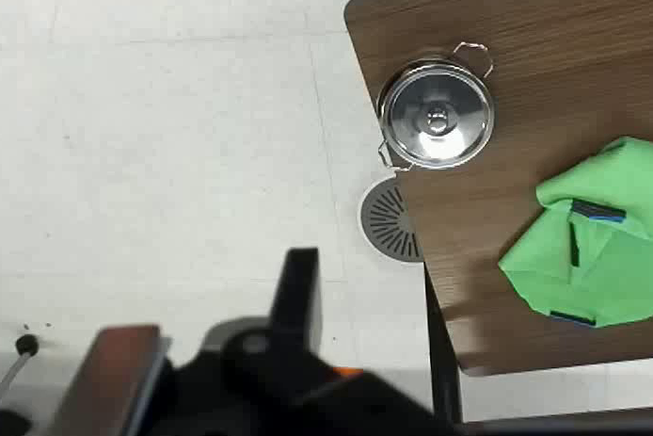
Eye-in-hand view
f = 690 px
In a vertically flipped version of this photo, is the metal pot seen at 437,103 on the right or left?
right

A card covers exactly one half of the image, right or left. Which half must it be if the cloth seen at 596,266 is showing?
left

